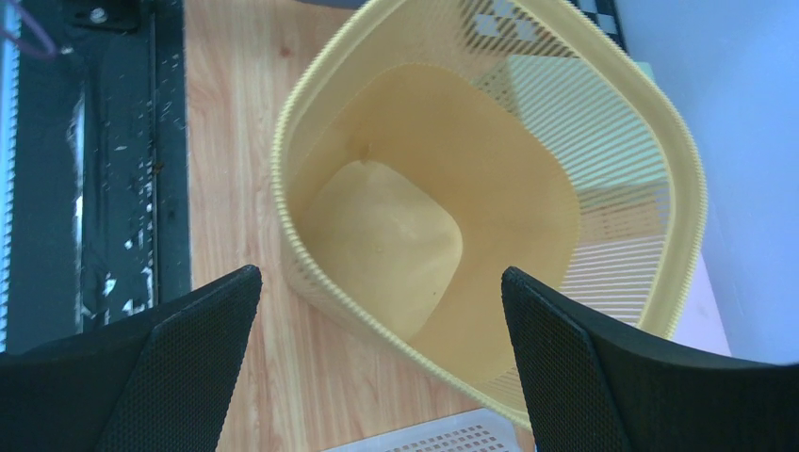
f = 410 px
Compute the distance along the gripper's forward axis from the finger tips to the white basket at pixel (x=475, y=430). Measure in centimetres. 3.9 centimetres
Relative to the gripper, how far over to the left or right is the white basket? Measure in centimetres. right 9.9 centimetres
